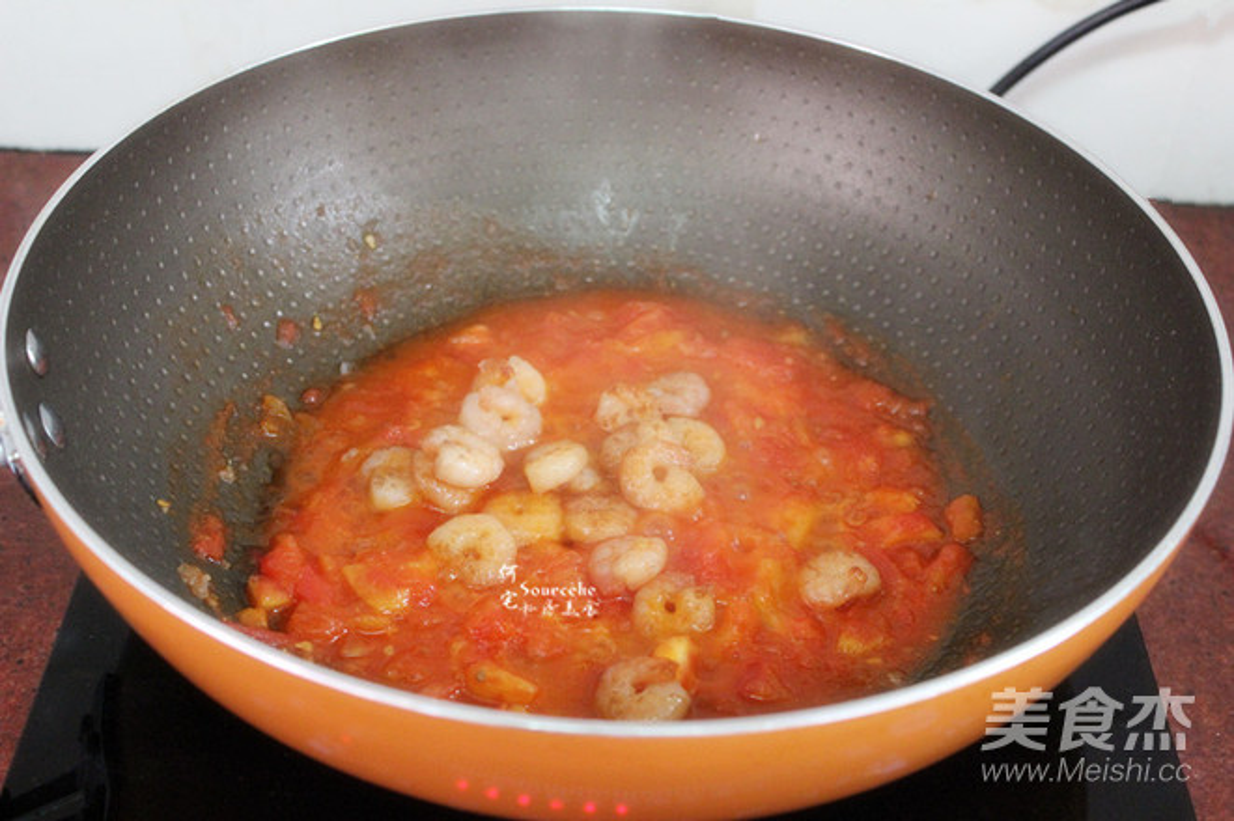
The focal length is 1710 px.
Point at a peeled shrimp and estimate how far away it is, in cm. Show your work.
Pixel: (641, 691)
Endpoints: (596, 689), (689, 695)
Span in the image = √((689 - 596)² + (695 - 689)²) = 93 px
True span ≈ 2.5 cm
Depth = focal length · true span / span in the image = 1710 · 2.5 / 93 = 46.0 cm
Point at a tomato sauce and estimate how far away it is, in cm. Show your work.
Pixel: (708, 566)
Endpoints: (271, 515), (977, 521)
Span in the image = √((977 - 271)² + (521 - 515)²) = 706 px
True span ≈ 21.4 cm
Depth = focal length · true span / span in the image = 1710 · 21.4 / 706 = 51.8 cm
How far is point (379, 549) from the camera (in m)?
0.512
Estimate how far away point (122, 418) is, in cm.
50.8
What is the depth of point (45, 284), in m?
0.482
